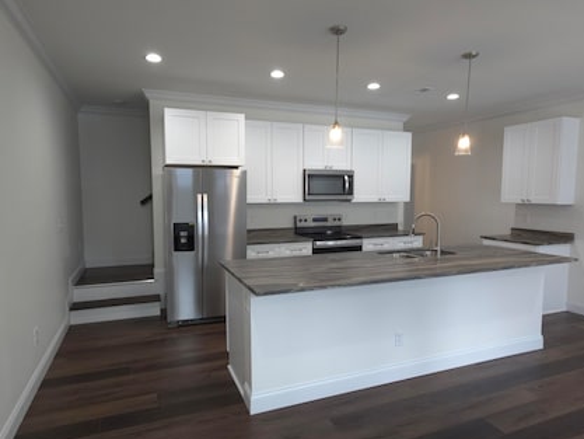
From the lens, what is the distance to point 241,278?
245cm

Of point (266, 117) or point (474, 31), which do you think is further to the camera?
point (266, 117)

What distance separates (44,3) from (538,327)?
184 inches

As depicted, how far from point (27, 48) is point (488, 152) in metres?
5.76

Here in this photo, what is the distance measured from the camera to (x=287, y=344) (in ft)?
8.37

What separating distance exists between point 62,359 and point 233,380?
156 centimetres

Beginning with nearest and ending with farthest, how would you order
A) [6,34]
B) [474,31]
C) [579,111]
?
[6,34], [474,31], [579,111]

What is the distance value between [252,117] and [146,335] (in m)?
2.94

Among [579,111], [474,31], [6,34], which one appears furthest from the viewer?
[579,111]

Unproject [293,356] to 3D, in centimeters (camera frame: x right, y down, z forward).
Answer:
(1, 94, 257)

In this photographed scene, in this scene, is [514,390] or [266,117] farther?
[266,117]

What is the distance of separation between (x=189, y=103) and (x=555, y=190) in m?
4.46

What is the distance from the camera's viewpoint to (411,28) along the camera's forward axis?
2750 mm

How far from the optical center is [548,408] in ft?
8.49

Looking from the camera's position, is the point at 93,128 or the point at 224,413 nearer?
the point at 224,413

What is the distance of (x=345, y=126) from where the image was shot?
5.43 meters

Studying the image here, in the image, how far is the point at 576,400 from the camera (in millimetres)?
2697

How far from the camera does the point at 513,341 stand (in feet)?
11.3

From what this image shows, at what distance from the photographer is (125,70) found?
362cm

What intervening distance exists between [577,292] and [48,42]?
6125 millimetres

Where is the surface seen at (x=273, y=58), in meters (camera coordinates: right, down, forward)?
(-0.16, -1.39, 3.30)

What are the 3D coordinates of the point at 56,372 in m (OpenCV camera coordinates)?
(-1.90, 1.23, 2.95)

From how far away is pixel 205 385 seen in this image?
9.23 feet
